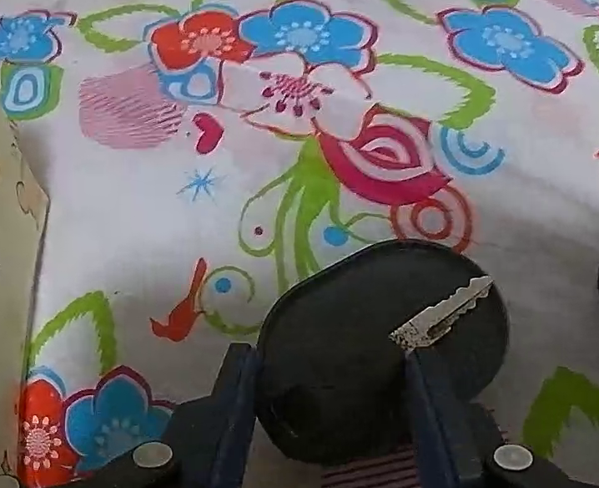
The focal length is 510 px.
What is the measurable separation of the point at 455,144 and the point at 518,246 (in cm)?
5.2

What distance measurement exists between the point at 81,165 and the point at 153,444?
14.8 cm

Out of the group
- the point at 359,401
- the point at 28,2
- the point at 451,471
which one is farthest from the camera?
the point at 28,2

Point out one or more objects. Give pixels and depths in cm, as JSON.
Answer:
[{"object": "silver key", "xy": [440, 312], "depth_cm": 12.4}, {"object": "black oval case", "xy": [371, 353], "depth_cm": 11.6}]

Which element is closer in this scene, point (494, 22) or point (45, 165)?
point (45, 165)

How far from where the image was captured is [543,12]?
0.274 m

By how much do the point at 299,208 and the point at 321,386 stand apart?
0.086m

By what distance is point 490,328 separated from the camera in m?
0.130

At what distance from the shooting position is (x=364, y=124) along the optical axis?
20.8 centimetres

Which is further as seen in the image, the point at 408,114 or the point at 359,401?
the point at 408,114

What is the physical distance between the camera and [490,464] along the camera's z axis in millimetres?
74

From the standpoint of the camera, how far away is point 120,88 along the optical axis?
223 mm

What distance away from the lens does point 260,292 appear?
16.4 centimetres

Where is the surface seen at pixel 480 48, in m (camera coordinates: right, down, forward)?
(0.094, -0.103, 0.245)

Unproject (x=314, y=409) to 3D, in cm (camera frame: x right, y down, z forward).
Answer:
(0.3, 3.6, 10.7)

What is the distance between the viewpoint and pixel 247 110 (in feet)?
0.698

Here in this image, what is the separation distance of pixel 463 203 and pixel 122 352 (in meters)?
0.130

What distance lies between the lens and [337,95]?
21.8 cm
